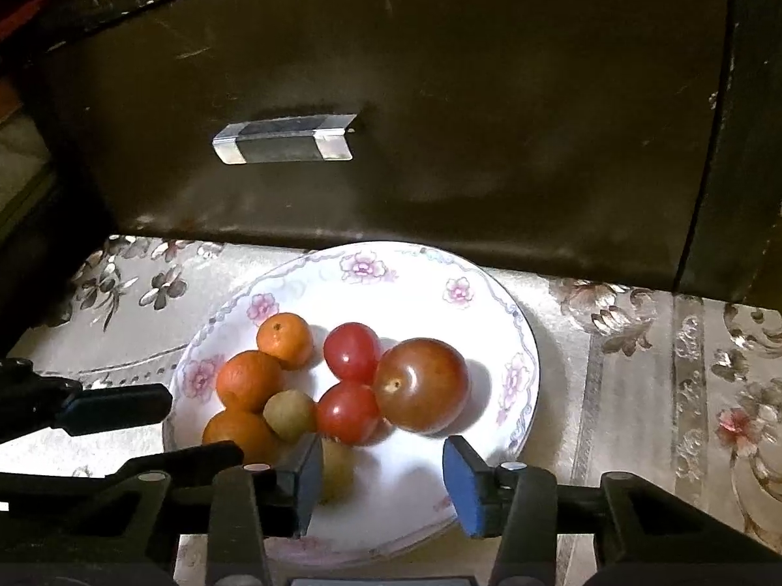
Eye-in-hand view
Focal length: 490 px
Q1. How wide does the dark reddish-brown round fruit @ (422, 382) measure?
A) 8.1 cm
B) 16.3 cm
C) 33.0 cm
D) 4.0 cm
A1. D) 4.0 cm

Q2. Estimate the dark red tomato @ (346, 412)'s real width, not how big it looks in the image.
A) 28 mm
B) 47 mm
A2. A) 28 mm

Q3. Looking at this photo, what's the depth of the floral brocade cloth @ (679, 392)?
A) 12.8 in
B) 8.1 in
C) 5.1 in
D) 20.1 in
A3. B) 8.1 in

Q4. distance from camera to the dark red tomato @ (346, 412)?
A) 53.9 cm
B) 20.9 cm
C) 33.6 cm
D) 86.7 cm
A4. B) 20.9 cm

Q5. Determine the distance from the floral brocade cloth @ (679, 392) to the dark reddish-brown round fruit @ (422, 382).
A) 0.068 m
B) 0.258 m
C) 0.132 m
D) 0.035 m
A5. C) 0.132 m

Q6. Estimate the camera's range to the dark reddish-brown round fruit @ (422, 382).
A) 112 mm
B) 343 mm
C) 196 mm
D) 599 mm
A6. C) 196 mm

